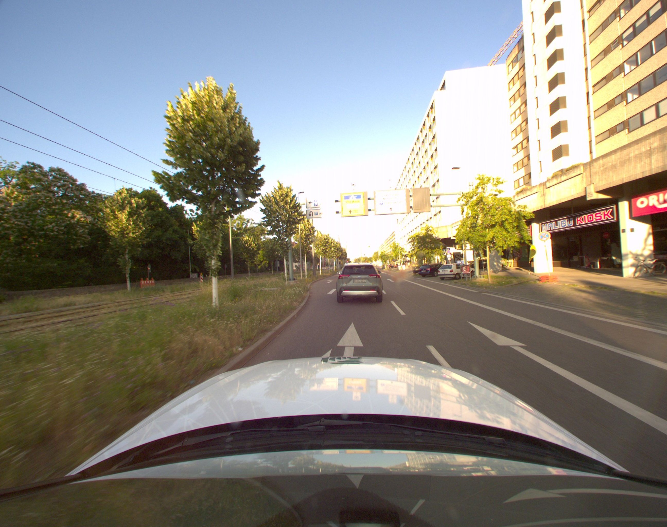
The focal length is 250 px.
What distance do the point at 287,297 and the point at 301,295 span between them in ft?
4.26

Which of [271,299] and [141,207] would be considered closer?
[271,299]

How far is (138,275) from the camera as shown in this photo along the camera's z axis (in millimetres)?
32687

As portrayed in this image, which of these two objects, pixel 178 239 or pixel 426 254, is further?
pixel 178 239

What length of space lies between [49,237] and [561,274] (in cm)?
4382

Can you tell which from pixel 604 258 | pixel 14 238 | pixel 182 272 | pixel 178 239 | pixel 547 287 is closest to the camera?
pixel 547 287

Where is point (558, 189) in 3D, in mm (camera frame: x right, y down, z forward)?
(14459, -4734, 16399)

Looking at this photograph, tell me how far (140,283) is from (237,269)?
1065 inches

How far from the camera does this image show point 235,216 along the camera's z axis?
8300 mm

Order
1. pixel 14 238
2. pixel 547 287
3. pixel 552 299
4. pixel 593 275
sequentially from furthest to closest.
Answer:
pixel 14 238, pixel 593 275, pixel 547 287, pixel 552 299

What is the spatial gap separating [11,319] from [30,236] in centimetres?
2113

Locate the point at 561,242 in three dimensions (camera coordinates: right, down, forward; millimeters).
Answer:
(24509, -2111, 27437)

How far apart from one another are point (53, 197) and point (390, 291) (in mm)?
31130

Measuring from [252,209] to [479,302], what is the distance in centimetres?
912

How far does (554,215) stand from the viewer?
20.7m

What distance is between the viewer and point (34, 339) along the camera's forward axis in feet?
15.5

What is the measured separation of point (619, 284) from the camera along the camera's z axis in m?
11.5

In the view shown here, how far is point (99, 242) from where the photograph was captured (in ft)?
98.6

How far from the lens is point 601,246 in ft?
69.3

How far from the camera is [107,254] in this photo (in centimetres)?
2911

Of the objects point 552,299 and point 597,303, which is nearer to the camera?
point 597,303

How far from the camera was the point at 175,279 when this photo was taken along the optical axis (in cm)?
3939

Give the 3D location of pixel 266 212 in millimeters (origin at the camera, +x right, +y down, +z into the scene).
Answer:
(-4948, -3411, 17330)
